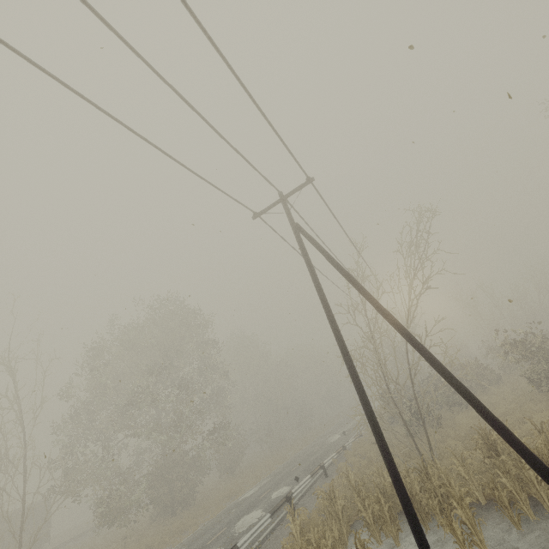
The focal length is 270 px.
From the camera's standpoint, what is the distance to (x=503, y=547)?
7141 mm

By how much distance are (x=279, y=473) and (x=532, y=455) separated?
22.5m

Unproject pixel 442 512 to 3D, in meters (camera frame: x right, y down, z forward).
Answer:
(5.31, 7.54, 8.70)

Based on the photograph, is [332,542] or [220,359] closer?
[332,542]

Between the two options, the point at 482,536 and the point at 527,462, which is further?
the point at 482,536

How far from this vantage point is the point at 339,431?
106 ft

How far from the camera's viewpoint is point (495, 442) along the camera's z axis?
924 cm

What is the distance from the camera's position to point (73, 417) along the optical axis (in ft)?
71.2

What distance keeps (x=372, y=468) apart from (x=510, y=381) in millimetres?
16096

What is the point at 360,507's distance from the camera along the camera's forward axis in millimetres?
9570

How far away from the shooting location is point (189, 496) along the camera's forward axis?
24.4m

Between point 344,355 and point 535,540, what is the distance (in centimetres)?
632

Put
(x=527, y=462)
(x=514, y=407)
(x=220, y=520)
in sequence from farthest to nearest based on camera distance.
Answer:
(x=220, y=520) > (x=514, y=407) > (x=527, y=462)

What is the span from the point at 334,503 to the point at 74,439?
74.5 ft

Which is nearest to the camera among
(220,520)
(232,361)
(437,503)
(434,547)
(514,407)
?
(434,547)

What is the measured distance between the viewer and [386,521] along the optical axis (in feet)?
29.3

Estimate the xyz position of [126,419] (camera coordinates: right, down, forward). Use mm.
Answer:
(-11960, 11683, 22188)

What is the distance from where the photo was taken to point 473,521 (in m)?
7.35

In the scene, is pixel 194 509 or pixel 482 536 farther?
pixel 194 509
